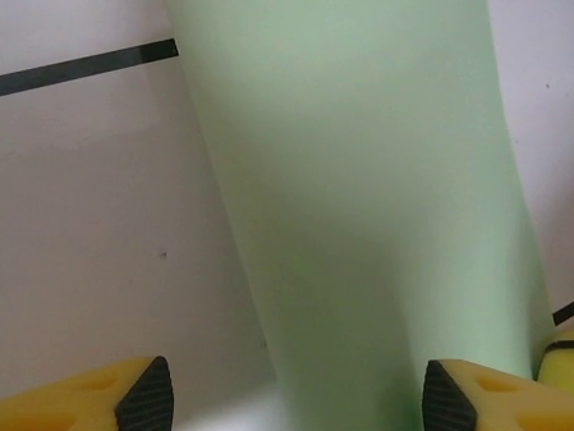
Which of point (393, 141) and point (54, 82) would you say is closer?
point (54, 82)

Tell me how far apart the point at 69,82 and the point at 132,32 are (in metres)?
0.017

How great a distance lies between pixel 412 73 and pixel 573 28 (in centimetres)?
6.5

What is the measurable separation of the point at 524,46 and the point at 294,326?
4.20 inches

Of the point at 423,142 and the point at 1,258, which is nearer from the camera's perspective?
the point at 1,258

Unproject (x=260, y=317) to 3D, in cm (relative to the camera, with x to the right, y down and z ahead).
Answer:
(-0.6, 2.3, 11.6)

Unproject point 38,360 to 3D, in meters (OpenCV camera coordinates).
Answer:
(-0.049, 0.028, 0.100)

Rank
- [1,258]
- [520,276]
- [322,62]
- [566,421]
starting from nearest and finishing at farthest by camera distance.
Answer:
[566,421] → [1,258] → [322,62] → [520,276]

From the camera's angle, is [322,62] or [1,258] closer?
[1,258]

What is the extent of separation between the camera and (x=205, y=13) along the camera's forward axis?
4.29 inches

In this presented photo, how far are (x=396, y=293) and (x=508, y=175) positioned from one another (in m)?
0.052

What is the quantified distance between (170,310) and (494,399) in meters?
0.066

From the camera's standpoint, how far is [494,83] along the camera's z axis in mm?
141

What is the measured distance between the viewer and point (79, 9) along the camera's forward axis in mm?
103

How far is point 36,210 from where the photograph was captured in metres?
0.100

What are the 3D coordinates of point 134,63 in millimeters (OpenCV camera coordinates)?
(-32, -33, 107)

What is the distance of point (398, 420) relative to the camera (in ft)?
0.377

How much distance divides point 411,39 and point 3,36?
0.094m

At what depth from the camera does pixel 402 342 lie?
4.69 inches

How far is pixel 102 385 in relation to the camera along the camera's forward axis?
0.263ft

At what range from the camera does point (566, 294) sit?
0.492 feet

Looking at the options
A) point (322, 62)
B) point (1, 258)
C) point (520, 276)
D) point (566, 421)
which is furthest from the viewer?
point (520, 276)

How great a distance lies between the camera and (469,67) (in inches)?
5.36
